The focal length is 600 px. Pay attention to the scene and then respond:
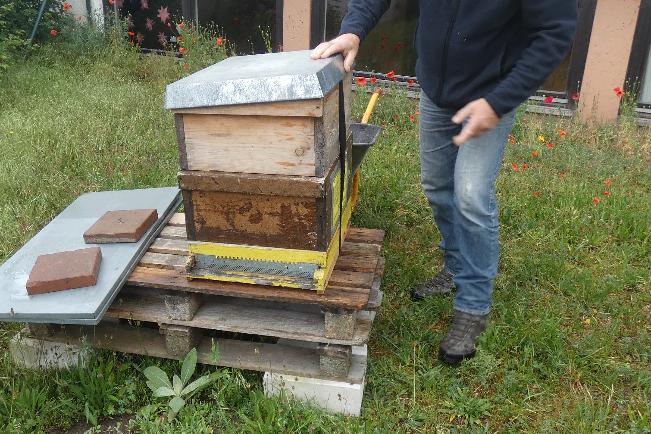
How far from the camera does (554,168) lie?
5.06m

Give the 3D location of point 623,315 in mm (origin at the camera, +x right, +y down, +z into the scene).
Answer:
(1549, 514, 3270)

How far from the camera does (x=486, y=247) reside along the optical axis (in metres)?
2.83

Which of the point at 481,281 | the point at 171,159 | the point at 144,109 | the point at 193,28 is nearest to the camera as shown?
the point at 481,281

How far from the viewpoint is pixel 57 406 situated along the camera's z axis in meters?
2.55

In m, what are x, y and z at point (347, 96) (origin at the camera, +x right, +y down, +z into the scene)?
(0.10, -0.56, 2.81)

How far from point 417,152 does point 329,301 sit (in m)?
3.00

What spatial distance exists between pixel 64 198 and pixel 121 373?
1812mm

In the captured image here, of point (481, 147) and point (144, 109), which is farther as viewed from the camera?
point (144, 109)

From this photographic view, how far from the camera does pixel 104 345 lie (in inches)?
108

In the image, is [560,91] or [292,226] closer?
[292,226]

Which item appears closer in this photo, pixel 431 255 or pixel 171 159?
pixel 431 255

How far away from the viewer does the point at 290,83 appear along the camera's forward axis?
221 centimetres

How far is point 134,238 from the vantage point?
114 inches

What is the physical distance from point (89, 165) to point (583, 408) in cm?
372

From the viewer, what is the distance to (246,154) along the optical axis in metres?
2.42

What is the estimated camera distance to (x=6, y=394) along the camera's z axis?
2.57 m

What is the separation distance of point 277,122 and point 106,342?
52.8 inches

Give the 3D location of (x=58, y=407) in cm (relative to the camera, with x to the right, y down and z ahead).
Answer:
(-116, 83, 255)

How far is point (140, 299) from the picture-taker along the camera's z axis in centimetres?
281

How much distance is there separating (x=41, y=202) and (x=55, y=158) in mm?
788

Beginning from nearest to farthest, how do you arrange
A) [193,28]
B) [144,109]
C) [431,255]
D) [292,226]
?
[292,226] < [431,255] < [144,109] < [193,28]

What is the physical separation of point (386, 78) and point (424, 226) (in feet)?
12.5
